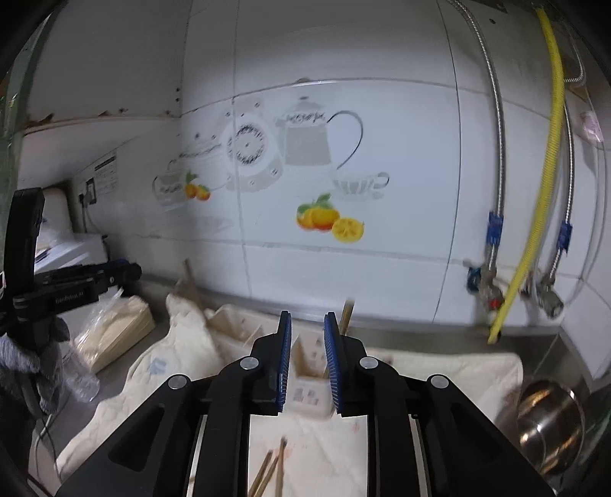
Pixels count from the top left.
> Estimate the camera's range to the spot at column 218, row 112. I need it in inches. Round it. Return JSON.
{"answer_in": 12}
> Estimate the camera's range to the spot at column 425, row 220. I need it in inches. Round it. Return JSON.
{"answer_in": 11}
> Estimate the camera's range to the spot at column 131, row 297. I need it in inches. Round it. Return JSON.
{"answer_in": 20}
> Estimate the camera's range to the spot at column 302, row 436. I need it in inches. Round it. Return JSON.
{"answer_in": 11}
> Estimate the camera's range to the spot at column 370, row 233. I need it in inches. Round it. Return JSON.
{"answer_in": 13}
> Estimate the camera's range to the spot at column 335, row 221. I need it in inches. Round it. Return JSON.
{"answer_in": 13}
